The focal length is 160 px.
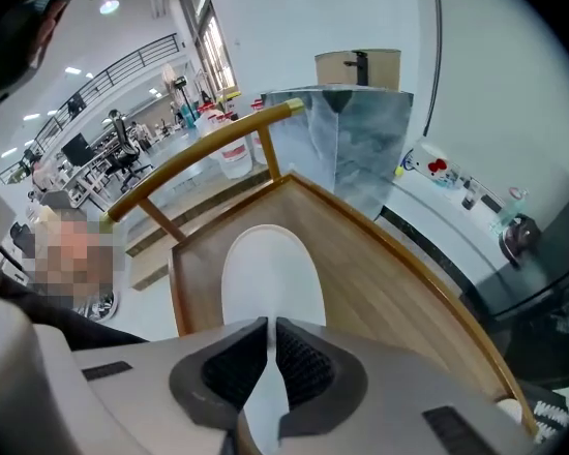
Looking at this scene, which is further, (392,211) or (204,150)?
(392,211)

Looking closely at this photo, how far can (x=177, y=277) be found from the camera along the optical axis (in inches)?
8.57

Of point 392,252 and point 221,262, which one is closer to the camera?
point 392,252

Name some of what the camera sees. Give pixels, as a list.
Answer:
- slipper (268,270)

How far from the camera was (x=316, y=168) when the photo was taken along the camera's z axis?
637 mm

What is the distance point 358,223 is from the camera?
0.223 m

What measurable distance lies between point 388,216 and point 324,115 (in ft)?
2.965

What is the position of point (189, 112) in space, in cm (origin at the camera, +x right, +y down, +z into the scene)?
(-266.9, -346.1, 357.7)

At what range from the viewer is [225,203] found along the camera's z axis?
1366 mm

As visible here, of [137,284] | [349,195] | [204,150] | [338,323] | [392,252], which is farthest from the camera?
[137,284]

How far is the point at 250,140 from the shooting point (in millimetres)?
1329

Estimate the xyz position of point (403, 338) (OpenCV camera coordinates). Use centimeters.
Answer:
(13.3, 11.6, 12.2)

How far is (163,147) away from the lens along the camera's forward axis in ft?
10.351

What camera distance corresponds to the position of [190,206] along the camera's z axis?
1.229 m

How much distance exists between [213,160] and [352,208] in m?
1.751

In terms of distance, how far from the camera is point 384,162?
0.691m

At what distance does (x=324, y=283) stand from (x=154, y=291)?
1.363 meters

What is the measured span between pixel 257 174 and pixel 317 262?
1.343m
